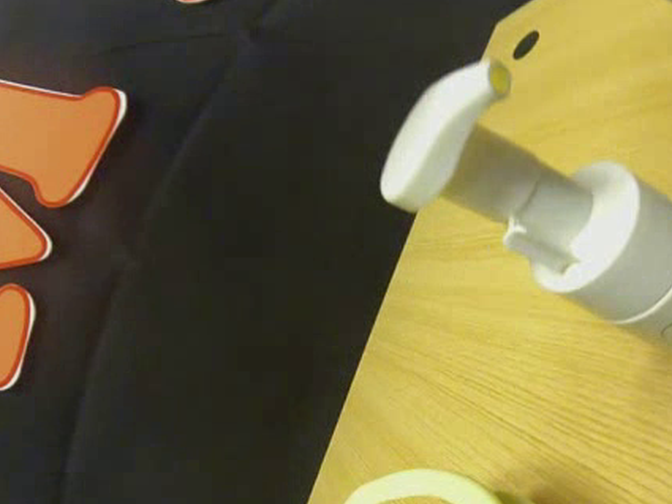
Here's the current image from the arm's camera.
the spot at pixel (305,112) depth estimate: 0.565 m.
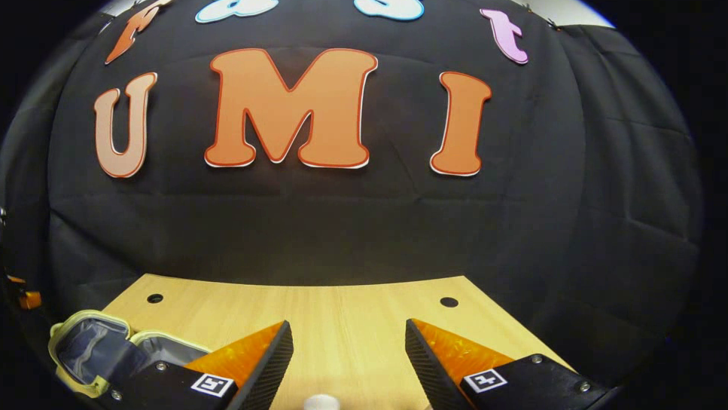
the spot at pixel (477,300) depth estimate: 0.610 m.
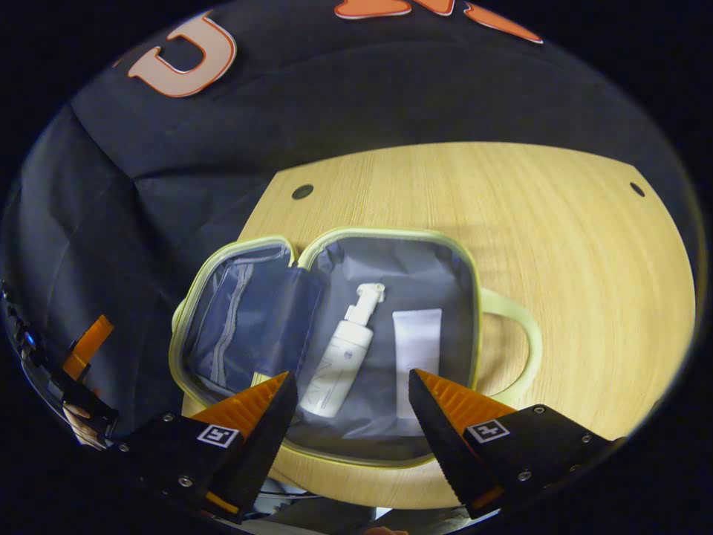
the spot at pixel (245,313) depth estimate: 0.310 m.
